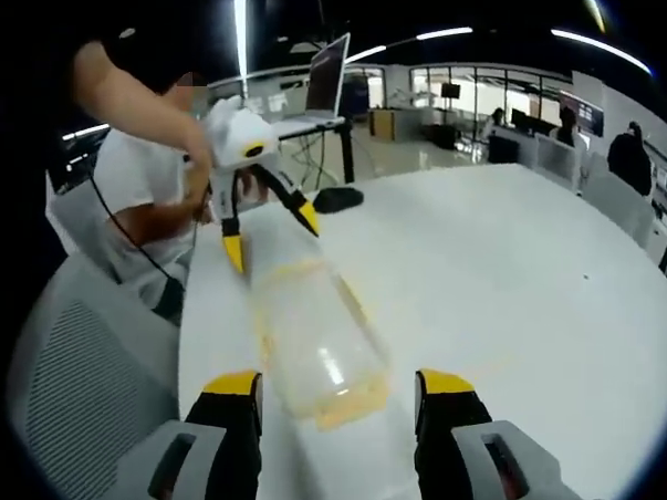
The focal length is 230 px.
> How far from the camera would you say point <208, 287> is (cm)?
About 30.1 centimeters
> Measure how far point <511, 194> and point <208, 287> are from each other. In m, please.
About 0.708 meters
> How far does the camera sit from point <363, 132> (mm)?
About 4813 millimeters
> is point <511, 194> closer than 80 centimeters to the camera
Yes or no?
Yes
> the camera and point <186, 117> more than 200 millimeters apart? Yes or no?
Yes
